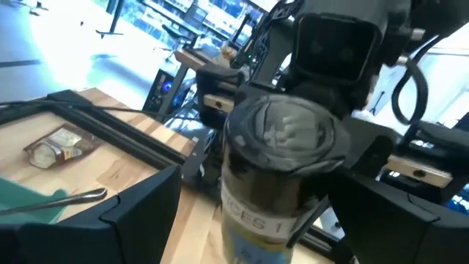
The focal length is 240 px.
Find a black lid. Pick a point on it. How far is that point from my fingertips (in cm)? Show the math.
Where the fingertips would meet: at (258, 175), depth ≈ 11.0 cm
Black lid: at (286, 134), depth ≈ 8.4 cm
Ahead = object depth − fingertip depth = 8.4 − 11.0 = -2.6 cm
Right of the fingertips ≈ 0.8 cm
Down from the fingertips ≈ -1.9 cm
Total distance = √(ahead² + right² + down²) = √((-2.6)² + 0.8² + (-1.9)²) = 3.3 cm
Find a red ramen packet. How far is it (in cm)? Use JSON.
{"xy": [69, 143], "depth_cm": 44.0}
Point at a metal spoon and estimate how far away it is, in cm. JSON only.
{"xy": [95, 195], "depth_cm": 28.4}
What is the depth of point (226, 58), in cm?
203.9
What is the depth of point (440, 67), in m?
3.41
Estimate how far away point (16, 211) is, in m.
0.26
